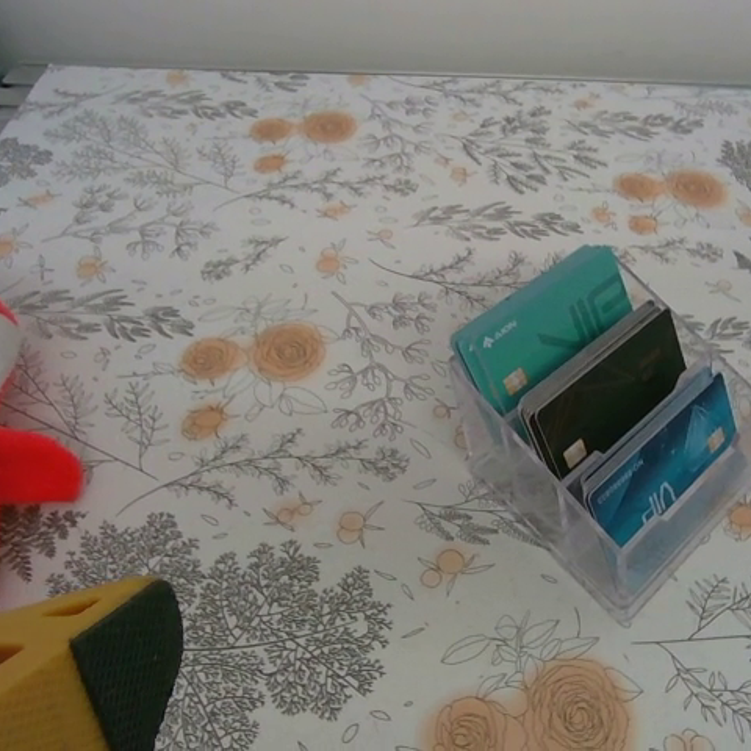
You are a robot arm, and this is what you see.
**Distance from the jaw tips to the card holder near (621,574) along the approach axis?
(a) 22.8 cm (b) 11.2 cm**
b

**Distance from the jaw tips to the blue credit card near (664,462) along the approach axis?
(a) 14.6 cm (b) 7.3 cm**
a

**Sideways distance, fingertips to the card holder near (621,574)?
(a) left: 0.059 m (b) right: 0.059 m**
b

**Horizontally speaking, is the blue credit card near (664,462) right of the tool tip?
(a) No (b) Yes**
b

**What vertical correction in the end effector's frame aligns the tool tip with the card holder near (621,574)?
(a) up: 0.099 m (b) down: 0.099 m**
b

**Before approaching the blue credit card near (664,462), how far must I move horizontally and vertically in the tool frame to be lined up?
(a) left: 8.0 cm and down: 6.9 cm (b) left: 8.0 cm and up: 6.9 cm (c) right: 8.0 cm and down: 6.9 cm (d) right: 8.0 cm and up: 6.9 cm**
c

